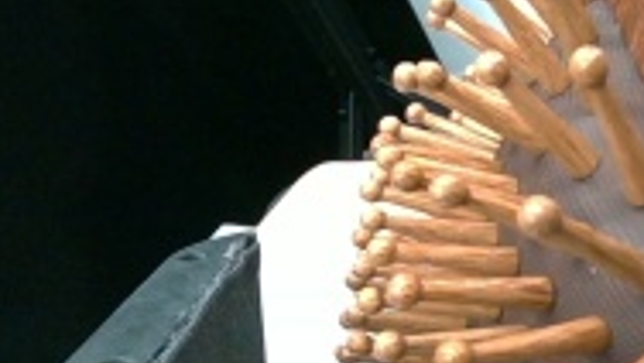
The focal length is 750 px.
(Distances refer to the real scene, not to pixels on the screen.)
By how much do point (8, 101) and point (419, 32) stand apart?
28.14 inches

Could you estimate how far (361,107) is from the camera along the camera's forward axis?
1.521 metres

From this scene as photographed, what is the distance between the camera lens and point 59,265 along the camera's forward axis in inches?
52.97

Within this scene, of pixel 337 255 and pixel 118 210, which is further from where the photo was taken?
pixel 118 210

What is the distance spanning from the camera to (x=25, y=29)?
51.58 inches

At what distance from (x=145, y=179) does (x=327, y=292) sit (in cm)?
104.0

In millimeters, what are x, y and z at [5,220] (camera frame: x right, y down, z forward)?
(-500, 67, 1291)

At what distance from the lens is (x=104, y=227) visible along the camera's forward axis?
1.390 m

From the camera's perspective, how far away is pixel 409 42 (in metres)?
1.461

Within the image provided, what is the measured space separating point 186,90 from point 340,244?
1.044 metres

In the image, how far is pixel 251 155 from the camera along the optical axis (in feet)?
5.111

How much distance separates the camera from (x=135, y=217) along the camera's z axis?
4.673 feet

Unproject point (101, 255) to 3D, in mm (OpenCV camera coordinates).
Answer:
(-382, 133, 1389)

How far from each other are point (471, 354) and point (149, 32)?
1424 mm

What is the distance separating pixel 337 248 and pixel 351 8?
1.061 m

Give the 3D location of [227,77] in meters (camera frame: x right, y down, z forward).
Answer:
(-0.174, -0.201, 1.513)

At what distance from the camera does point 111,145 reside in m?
1.396

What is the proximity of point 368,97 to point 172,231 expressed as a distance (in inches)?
17.96

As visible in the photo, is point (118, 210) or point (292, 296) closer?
point (292, 296)

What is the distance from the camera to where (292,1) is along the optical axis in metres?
1.441
